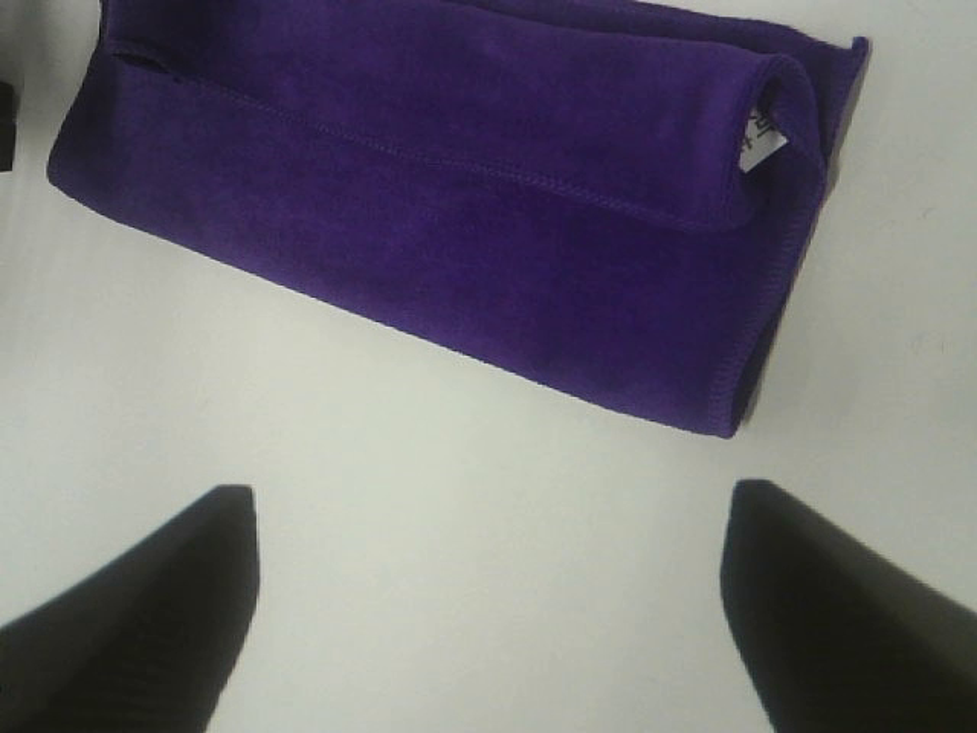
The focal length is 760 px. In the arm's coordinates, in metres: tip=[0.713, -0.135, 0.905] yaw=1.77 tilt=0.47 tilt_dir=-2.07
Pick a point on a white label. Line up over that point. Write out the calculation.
White label: at (760, 136)
Spot straight below the gripper: (645, 400)
Offset right in the picture ≈ 0.036 m
Offset up in the picture ≈ 0.088 m
Picture right, in the arm's axes = (cos(yaw), sin(yaw)) = (cos(1.77), sin(1.77)) = (-0.198, 0.980)
Picture up, in the arm's axes = (-sin(yaw), cos(yaw)) = (-0.980, -0.198)
Move = offset right × picture right + offset up × picture up = 0.036 × (-0.198, 0.980) + 0.088 × (-0.980, -0.198) = (-0.093, 0.018) m
Target = tip + move = (0.713, -0.135) + (-0.093, 0.018) = (0.620, -0.117) m
Distance to move = √((-0.093)² + 0.018²) = 0.095 m
Lined up before moving (within 0.02 m)? 0.095 ≥ 0.02, so no
